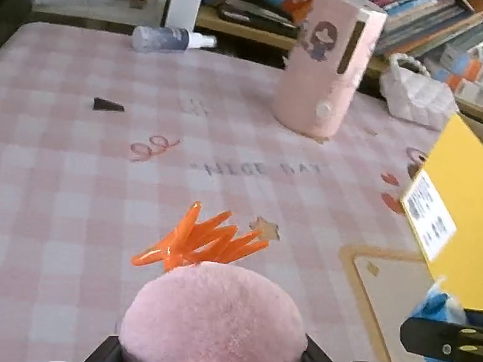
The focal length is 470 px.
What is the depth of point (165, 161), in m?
0.41
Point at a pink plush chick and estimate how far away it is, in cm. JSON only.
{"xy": [214, 341], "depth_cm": 11.8}
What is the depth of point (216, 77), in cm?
57.0
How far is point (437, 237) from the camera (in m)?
0.40
